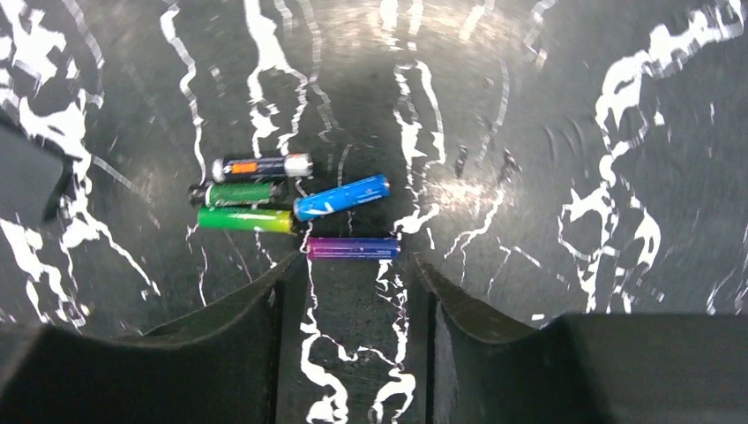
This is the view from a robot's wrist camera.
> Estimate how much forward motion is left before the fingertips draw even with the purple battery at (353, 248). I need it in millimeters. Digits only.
21
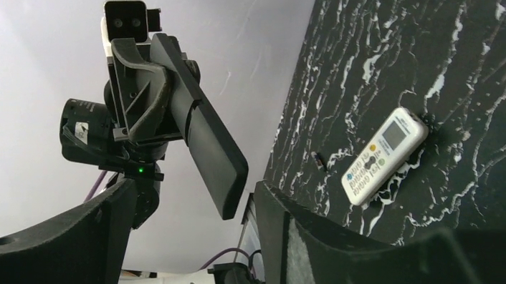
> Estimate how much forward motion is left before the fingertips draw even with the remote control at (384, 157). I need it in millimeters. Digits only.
139
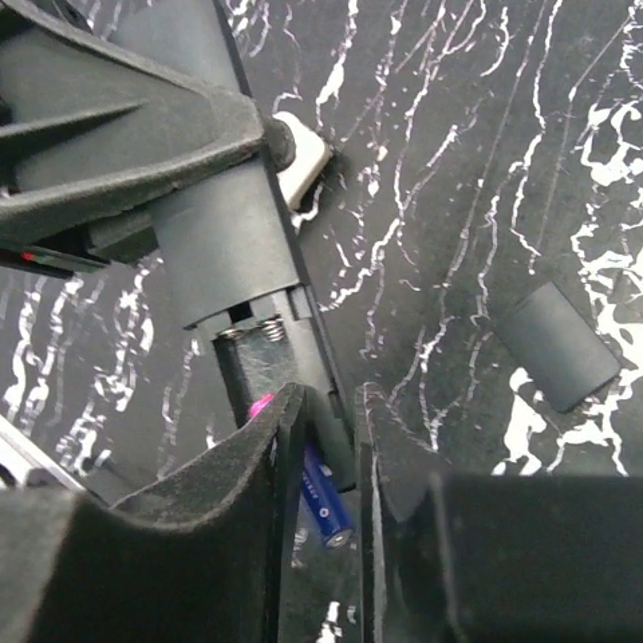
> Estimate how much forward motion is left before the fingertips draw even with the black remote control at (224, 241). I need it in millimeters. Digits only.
36
